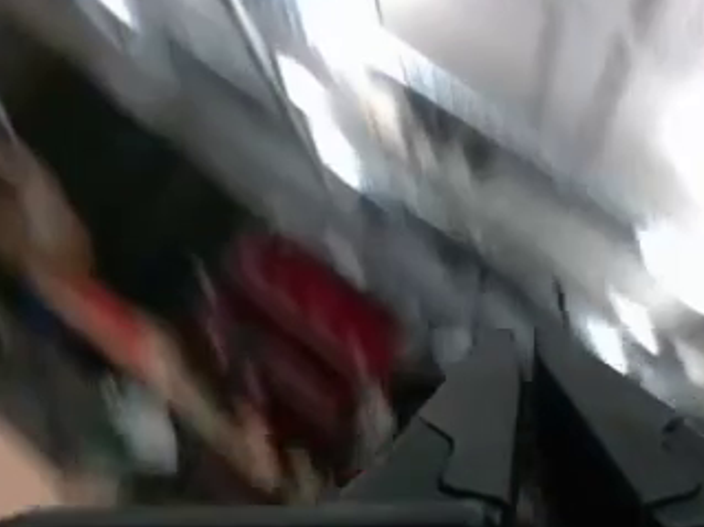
**Please tell me the depth of the spot at x=303, y=464 as seen from the camera.**
10.2 feet

**Find the depth of the spot at x=257, y=274.**
13.1 feet

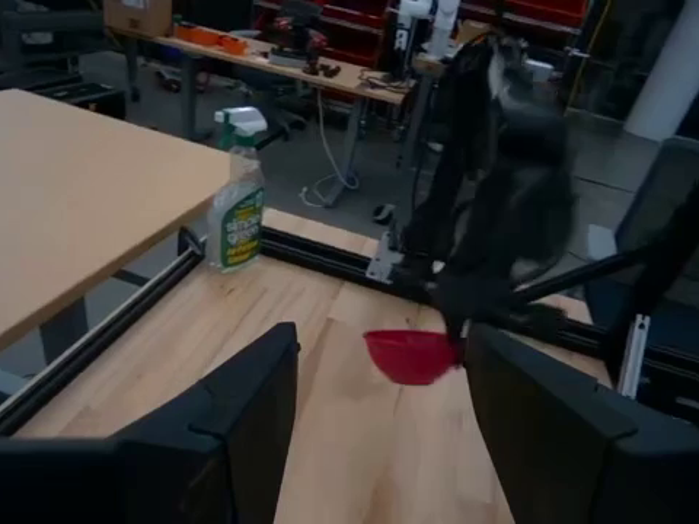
**Please tell me the depth of the spot at x=120, y=157 as seen from the camera.**
3.4 feet

**Find the depth of the spot at x=389, y=389.**
2.2 feet

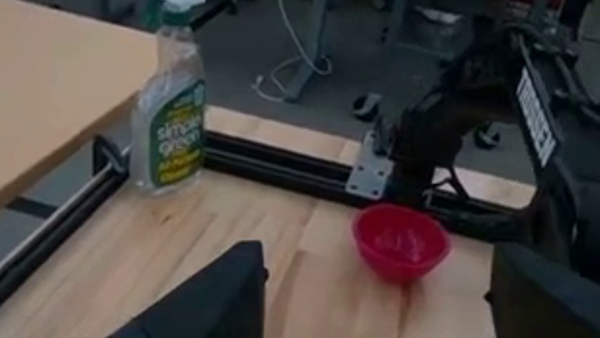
**Please tell me the depth of the spot at x=339, y=42 as seen from the camera.**
12.8 feet

**Find the depth of the spot at x=493, y=163.**
9.5 feet

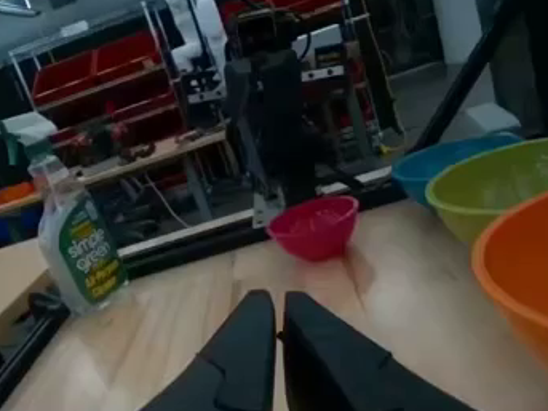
**Please tell me the depth of the spot at x=443, y=136 as seen from the camera.**
2.5 feet

**Find the depth of the spot at x=432, y=67.**
18.0 feet

